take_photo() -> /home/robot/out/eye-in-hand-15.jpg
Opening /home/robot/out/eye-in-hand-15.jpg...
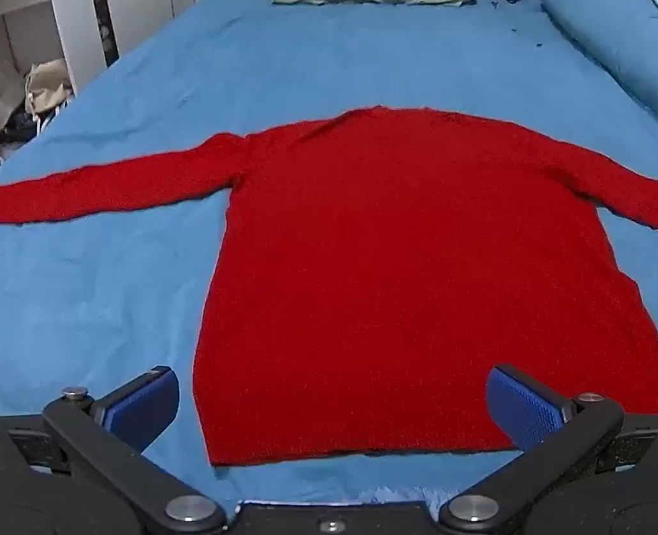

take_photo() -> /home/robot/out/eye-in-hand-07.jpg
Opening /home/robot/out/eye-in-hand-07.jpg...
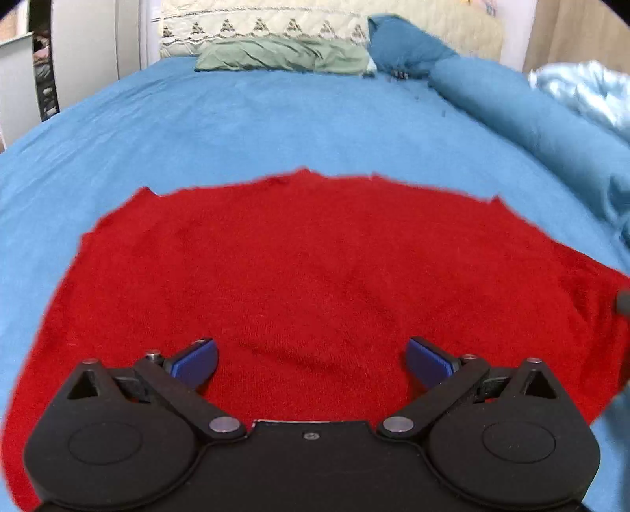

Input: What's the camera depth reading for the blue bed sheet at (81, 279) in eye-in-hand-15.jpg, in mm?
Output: 449
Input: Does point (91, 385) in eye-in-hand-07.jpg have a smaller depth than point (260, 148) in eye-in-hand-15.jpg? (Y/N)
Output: Y
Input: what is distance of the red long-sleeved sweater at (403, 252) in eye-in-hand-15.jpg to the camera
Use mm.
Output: 453
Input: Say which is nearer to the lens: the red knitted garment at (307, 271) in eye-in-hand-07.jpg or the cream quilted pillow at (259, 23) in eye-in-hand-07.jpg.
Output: red knitted garment
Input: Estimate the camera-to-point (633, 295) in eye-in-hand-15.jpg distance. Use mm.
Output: 403
